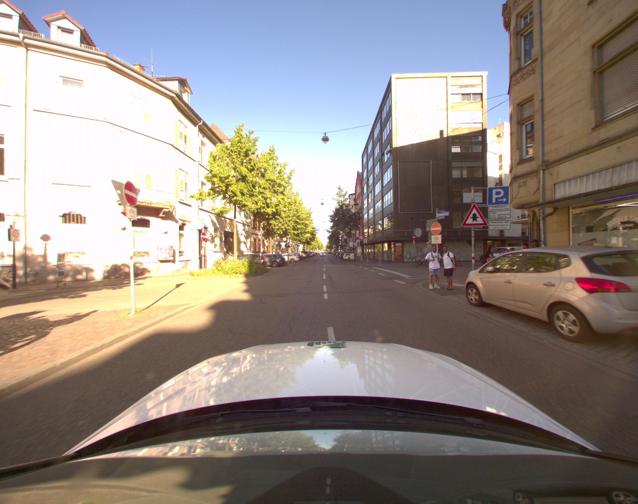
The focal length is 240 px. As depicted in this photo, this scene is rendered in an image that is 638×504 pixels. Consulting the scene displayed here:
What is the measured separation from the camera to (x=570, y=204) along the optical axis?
8.14m

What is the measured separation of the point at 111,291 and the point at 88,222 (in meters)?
7.03

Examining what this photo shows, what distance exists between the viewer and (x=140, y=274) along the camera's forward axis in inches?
627

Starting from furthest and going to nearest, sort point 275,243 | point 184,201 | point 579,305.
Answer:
point 275,243
point 184,201
point 579,305

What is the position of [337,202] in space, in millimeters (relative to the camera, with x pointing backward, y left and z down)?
(-41283, -2454, -8283)

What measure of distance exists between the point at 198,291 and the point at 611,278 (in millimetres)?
11356

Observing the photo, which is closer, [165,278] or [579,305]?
[579,305]

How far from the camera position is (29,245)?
13.2 meters

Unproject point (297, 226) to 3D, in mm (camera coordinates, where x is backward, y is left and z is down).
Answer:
(-42244, 4552, -4177)

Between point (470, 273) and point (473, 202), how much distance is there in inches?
95.8

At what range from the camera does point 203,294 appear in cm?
885

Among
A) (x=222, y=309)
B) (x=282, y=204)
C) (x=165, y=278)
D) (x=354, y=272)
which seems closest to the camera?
(x=222, y=309)

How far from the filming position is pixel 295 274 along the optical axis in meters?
16.6

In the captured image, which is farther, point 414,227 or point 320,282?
point 414,227

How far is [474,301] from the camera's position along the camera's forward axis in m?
6.71

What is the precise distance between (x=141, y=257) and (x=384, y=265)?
2134 cm

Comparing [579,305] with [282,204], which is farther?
[282,204]

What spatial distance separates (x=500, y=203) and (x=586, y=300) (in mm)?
4836

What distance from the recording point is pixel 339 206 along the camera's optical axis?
126ft

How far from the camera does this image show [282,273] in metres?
17.1

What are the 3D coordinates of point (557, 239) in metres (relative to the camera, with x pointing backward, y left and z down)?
(-8.63, -8.48, -0.38)

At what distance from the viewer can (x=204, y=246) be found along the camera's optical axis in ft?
75.3

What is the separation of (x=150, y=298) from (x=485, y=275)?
10.4 metres
